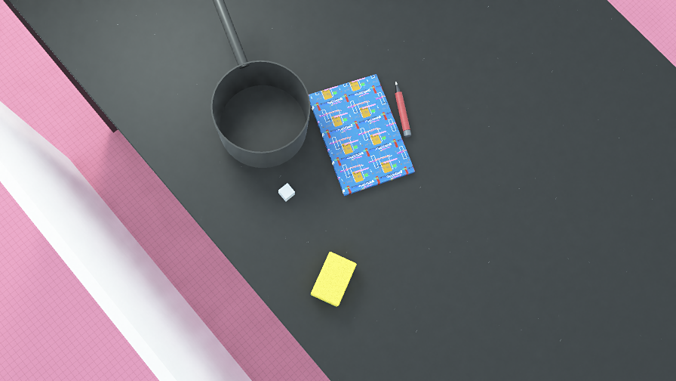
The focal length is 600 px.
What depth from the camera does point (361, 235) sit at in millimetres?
1284

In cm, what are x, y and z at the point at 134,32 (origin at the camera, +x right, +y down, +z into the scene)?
(-45.8, -35.6, 135.3)

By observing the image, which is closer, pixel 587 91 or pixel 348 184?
pixel 348 184

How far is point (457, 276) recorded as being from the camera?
1280 millimetres

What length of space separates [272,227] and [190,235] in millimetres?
946

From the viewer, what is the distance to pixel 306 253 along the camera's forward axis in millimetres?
1265

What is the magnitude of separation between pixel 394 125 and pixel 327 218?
257 mm

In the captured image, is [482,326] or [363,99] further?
[363,99]

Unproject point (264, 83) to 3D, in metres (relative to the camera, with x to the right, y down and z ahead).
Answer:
(-0.163, -0.237, 1.335)

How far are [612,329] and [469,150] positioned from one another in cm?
48.7

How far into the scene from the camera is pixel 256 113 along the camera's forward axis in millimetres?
1327

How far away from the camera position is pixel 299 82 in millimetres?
1244

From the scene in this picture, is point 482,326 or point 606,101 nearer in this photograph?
point 482,326

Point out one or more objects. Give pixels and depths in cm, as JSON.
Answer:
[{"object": "pot", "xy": [259, 106], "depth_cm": 133.1}, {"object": "book", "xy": [361, 134], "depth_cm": 132.7}, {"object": "marker", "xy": [402, 112], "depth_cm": 134.4}, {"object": "block", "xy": [286, 192], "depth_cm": 126.8}]

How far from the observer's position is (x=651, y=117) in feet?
4.63

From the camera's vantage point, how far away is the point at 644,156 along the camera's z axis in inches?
54.49

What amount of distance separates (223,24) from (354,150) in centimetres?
38.0

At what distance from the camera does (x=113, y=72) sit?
52.20 inches
